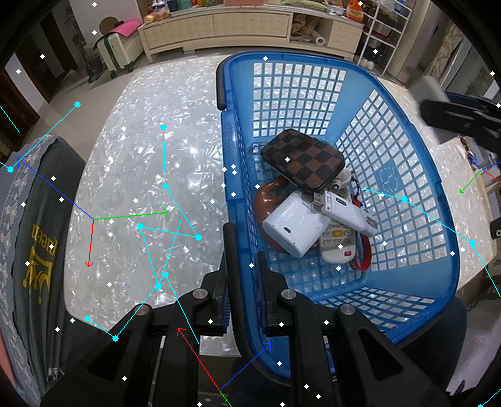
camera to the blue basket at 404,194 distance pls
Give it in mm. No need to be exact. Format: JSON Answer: {"value_mm": 156}
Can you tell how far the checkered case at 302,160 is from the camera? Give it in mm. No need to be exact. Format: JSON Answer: {"value_mm": 213}
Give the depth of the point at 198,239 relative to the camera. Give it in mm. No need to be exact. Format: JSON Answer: {"value_mm": 233}
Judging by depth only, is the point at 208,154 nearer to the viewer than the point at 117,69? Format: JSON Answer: {"value": true}
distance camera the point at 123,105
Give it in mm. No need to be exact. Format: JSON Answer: {"value_mm": 327}
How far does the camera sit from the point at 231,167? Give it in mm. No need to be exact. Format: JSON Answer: {"value_mm": 108}
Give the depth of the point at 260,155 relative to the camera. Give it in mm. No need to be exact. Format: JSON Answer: {"value_mm": 270}
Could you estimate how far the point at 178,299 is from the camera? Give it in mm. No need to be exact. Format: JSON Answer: {"value_mm": 72}
